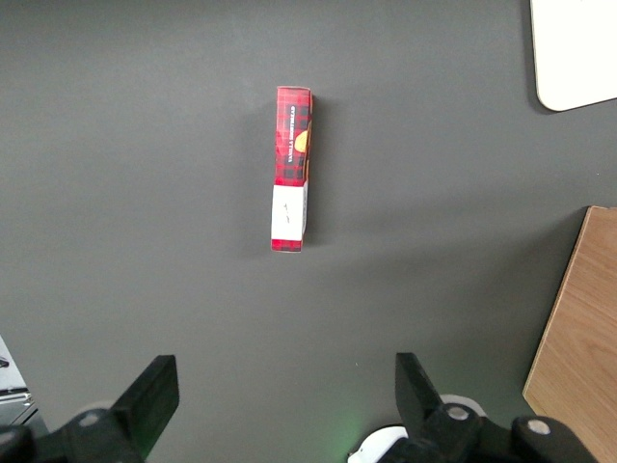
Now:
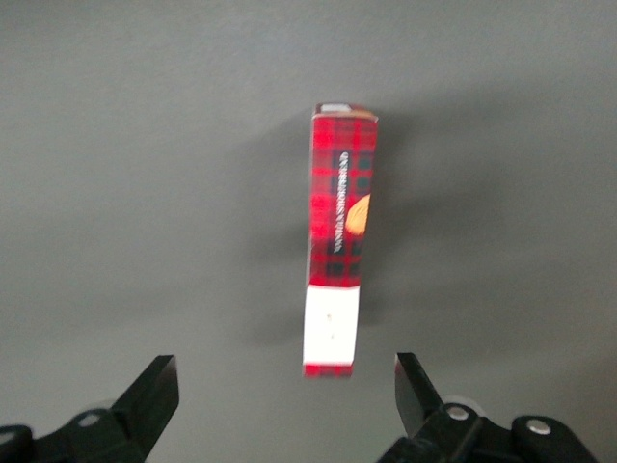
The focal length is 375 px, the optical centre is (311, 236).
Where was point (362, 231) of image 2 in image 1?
[303, 150]
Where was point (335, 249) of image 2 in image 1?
[289, 160]
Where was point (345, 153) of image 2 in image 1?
[293, 106]
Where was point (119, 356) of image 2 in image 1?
[151, 263]
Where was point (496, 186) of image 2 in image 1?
[398, 147]
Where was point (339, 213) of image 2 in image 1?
[291, 140]
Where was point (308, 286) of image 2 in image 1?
[274, 187]
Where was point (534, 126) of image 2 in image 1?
[417, 110]
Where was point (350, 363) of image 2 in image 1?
[299, 240]
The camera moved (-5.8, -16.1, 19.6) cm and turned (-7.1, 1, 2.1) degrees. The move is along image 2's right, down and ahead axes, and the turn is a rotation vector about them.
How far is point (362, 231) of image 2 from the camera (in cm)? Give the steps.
Match in image 1: (303, 150)
Lens distortion: small
Corrected for the turn = (303, 150) rotated by (7.1, -1, -2.1) degrees = (292, 100)
Shift in y = 100 - 231 = -131 px
Pixels from centre = 100 - 236 = -136 px
Depth = (focal length · move down - pixels from centre · move ahead) / shift = (375 · (-16.1) - (-136) · 19.6) / (-131) = (-6037.5 - (-2665.6)) / (-131) = -3371.9 / (-131) = 25.7 cm
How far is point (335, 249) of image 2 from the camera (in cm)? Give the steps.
Match in image 1: (289, 160)
Lens distortion: small
Corrected for the turn = (289, 160) rotated by (7.1, -1, -2.1) degrees = (278, 111)
Shift in y = 111 - 249 = -138 px
Pixels from centre = 111 - 236 = -125 px
Depth = (focal length · move down - pixels from centre · move ahead) / shift = (375 · (-16.1) - (-125) · 19.6) / (-138) = (-6037.5 - (-2450)) / (-138) = -3587.5 / (-138) = 26.0 cm
